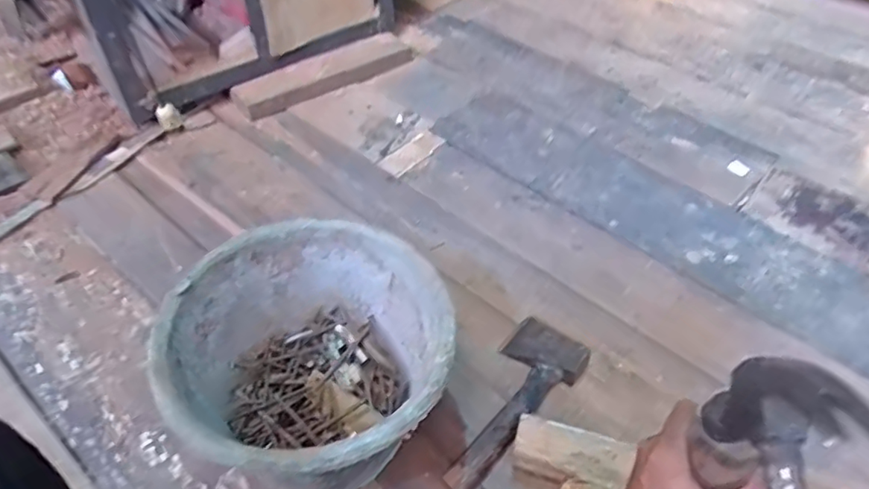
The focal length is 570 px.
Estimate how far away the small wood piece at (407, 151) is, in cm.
106.1
